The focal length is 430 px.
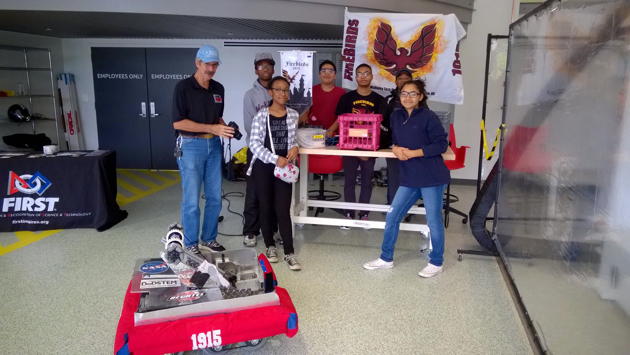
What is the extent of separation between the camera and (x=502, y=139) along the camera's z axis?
3.66 metres

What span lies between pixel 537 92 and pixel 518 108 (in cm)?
55

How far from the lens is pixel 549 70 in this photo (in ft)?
7.91

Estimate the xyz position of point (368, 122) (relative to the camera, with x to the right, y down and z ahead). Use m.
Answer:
(0.46, -0.47, 3.71)

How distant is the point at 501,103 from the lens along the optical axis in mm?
4723

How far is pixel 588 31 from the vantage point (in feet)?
6.04

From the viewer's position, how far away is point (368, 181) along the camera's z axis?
15.1 feet

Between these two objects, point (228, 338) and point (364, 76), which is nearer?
point (228, 338)

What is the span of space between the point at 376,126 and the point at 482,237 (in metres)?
1.43

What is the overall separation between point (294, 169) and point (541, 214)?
70.5 inches

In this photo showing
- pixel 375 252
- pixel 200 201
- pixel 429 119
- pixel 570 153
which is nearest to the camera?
pixel 570 153

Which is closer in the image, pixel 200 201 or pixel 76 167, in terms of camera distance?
pixel 76 167

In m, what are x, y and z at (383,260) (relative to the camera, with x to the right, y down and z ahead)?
(0.57, 0.70, 3.63)

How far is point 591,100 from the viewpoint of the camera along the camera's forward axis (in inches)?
70.6

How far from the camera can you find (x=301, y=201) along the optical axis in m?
4.55

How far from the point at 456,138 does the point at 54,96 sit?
6716 mm

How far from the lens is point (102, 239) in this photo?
14.0 ft

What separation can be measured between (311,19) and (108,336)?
3.78 m

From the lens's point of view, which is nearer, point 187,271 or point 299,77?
point 187,271

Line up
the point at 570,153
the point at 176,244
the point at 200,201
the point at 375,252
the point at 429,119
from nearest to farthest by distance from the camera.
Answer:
the point at 570,153 → the point at 176,244 → the point at 429,119 → the point at 375,252 → the point at 200,201

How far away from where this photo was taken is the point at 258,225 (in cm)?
422

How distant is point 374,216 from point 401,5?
100 inches

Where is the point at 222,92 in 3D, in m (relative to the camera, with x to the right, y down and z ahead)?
(-0.81, -0.74, 3.80)
